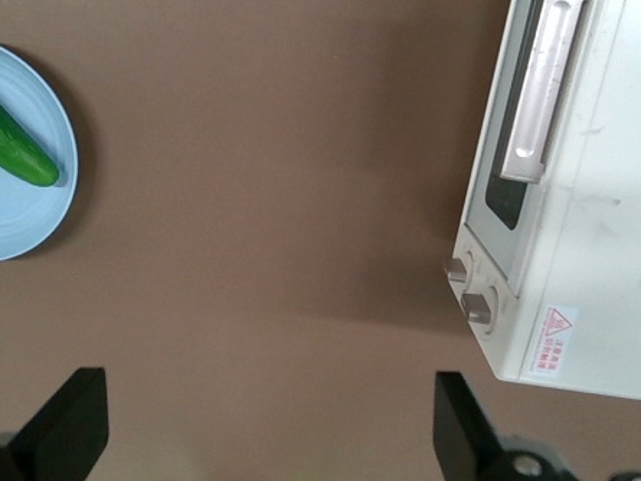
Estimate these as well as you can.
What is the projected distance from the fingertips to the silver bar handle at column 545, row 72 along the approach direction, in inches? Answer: Approximately 8.3 in.
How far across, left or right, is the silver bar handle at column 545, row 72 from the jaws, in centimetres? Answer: About 15.4 cm right, I think.
